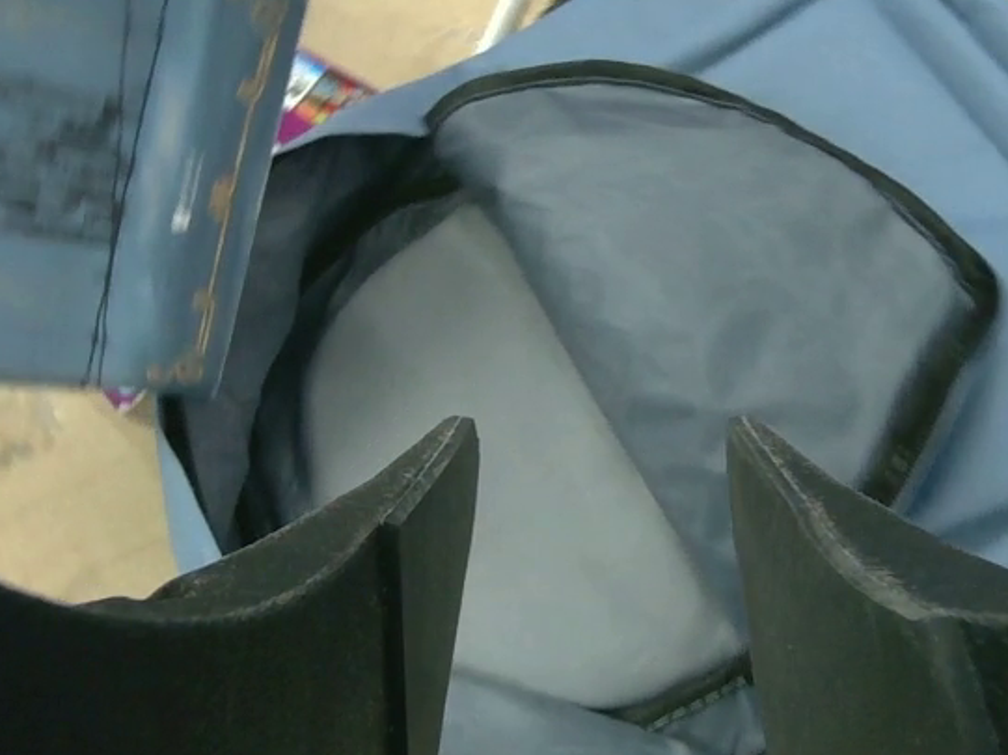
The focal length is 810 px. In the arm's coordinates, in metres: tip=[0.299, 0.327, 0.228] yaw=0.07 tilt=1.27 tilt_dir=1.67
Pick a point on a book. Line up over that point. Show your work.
Book: pixel (28, 166)
Going straight down, the gripper lands at: (652, 560)
Offset right in the image ≈ -0.168 m
Offset up in the image ≈ 0.090 m
Image right, in the arm's axes = (cos(yaw), sin(yaw)) = (cos(0.07), sin(0.07)) = (0.998, 0.070)
Image up, in the arm's axes = (-sin(yaw), cos(yaw)) = (-0.070, 0.998)
Move = offset right * image right + offset up * image up = -0.168 * (0.998, 0.070) + 0.090 * (-0.070, 0.998) = (-0.174, 0.078) m
New position = tip + move = (0.299, 0.327) + (-0.174, 0.078) = (0.125, 0.405) m
Length of the move = sqrt((-0.174)^2 + 0.078^2) = 0.191 m
Lined up before moving (within 0.02 m)? 0.191 >= 0.02, so no
